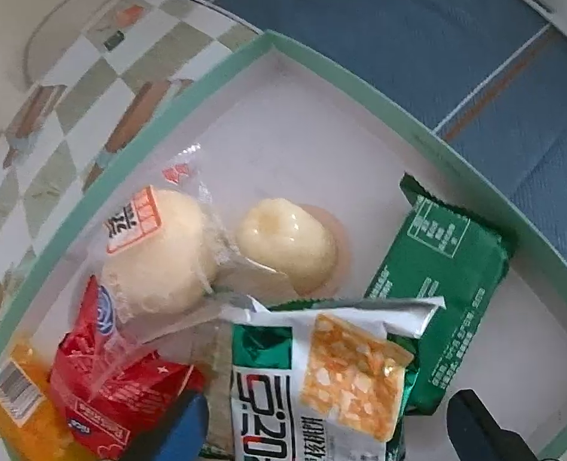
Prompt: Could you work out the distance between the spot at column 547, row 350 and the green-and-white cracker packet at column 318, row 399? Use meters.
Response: approx. 0.101 m

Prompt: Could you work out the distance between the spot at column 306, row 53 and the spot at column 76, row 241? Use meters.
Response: approx. 0.163 m

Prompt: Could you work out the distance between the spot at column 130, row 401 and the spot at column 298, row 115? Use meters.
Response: approx. 0.155 m

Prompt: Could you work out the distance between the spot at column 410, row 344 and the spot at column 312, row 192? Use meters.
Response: approx. 0.095 m

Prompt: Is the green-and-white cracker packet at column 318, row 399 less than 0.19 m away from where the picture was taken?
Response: yes

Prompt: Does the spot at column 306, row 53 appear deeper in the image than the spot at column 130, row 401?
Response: yes

